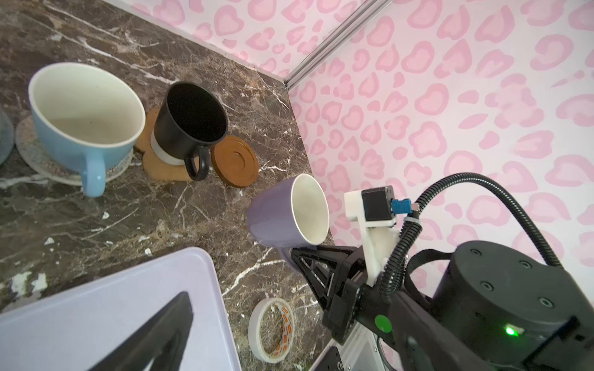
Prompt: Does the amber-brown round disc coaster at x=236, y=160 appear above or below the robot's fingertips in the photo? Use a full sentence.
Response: The amber-brown round disc coaster at x=236, y=160 appears above the robot's fingertips in the photo.

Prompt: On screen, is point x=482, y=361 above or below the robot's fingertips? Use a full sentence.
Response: Point x=482, y=361 appears below the robot's fingertips in the camera image.

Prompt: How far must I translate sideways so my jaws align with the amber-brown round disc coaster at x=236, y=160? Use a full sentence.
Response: To line the gripper up with the amber-brown round disc coaster at x=236, y=160, it needs to move 10.7 cm to the left.

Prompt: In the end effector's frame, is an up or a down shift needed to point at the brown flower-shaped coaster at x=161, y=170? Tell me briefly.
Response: Move down.

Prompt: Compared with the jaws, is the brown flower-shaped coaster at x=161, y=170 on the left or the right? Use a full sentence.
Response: To reach the brown flower-shaped coaster at x=161, y=170, the hand has to go left.

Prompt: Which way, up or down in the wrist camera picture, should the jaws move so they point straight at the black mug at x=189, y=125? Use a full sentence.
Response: The gripper, to aim squarely at the black mug at x=189, y=125, must move in the image up.

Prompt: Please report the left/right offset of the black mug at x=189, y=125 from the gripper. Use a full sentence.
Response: To line the gripper up with the black mug at x=189, y=125, it needs to move 16.6 cm to the left.

